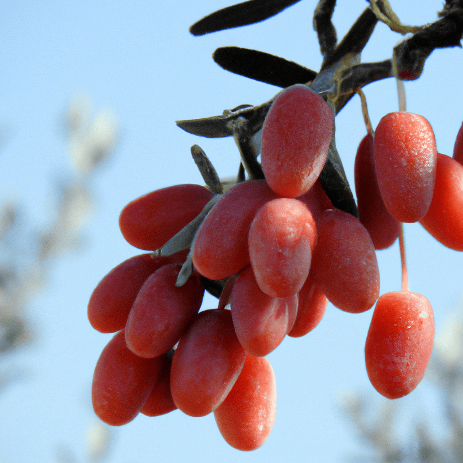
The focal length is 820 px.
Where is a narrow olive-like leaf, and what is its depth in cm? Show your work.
Position in the image: (338, 180)
Edge pixels: (328, 102), (345, 211)
Apparent size = sqrt((345 - 328)^2 + (211 - 102)^2) = 110 px
Physical size: about 1.7 cm
Depth = focal length * physical size / apparent size = 820 * 1.7 / 110 = 12.7 cm
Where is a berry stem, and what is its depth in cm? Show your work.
Position in the image: (403, 259)
Edge pixels: (400, 222), (405, 290)
Apparent size = sqrt((405 - 400)^2 + (290 - 222)^2) = 68 px
Physical size: about 1.1 cm
Depth = focal length * physical size / apparent size = 820 * 1.1 / 68 = 13.3 cm
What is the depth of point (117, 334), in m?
0.13
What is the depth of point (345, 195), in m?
0.13
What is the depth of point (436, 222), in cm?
12.5
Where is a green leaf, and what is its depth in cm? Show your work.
Position in the image: (262, 67)
Edge pixels: (213, 54), (312, 79)
Apparent size = sqrt((312 - 213)^2 + (79 - 54)^2) = 102 px
Physical size: about 1.9 cm
Depth = focal length * physical size / apparent size = 820 * 1.9 / 102 = 15.3 cm
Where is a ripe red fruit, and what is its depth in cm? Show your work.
Position in the image: (373, 198)
Edge pixels: (361, 141), (384, 248)
Apparent size = sqrt((384 - 361)^2 + (248 - 141)^2) = 109 px
Physical size: about 1.8 cm
Depth = focal length * physical size / apparent size = 820 * 1.8 / 109 = 13.5 cm
